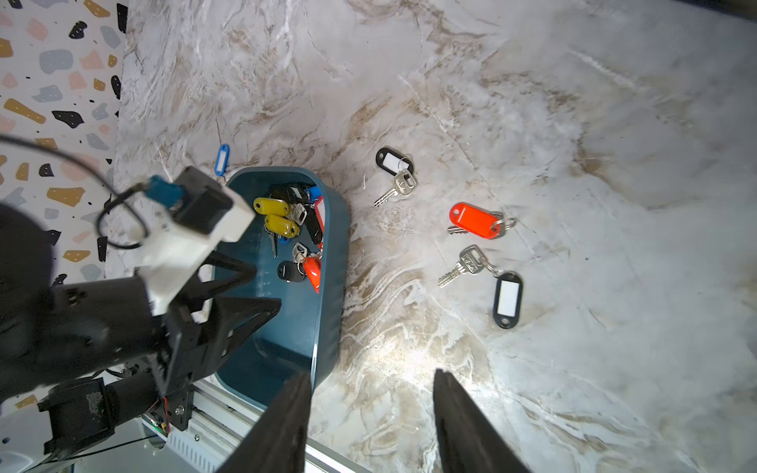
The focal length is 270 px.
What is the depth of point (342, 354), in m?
0.320
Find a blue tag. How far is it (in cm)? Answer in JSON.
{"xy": [221, 158], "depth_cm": 42.0}
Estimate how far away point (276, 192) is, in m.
0.345
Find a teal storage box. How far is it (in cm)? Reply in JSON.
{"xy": [331, 261], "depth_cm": 26.9}
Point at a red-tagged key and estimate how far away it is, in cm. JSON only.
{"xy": [476, 221], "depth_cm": 25.8}
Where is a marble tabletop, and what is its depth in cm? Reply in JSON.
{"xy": [615, 164], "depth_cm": 21.8}
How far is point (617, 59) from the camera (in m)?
0.220
